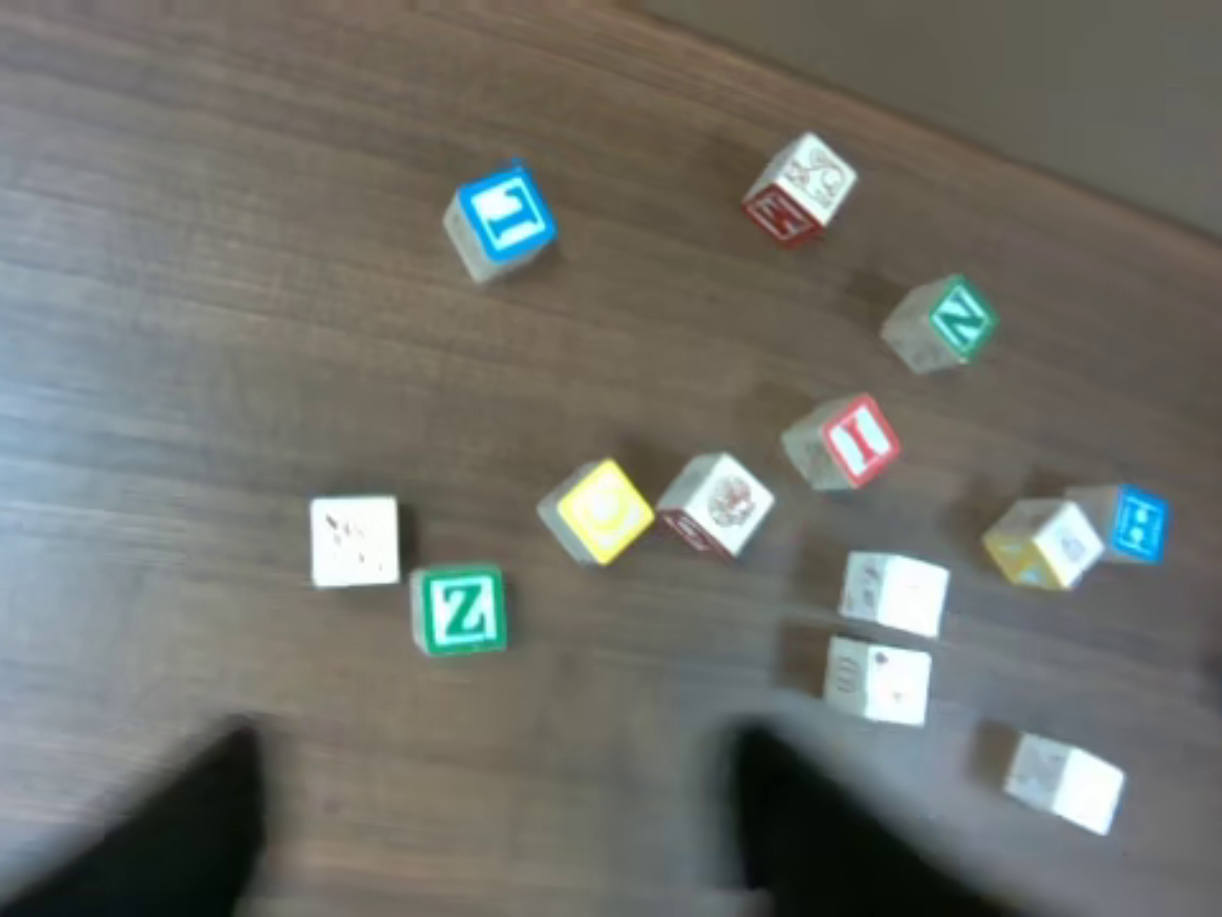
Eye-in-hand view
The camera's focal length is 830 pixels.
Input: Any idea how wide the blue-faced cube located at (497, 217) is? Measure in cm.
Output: about 4.0 centimeters
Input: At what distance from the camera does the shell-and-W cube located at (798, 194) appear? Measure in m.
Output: about 0.348 meters
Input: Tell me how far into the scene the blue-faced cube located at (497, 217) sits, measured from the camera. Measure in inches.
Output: about 12.4 inches
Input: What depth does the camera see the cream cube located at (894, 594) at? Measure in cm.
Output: about 34.6 centimeters
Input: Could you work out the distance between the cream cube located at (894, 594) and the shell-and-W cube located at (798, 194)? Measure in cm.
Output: about 17.3 centimeters
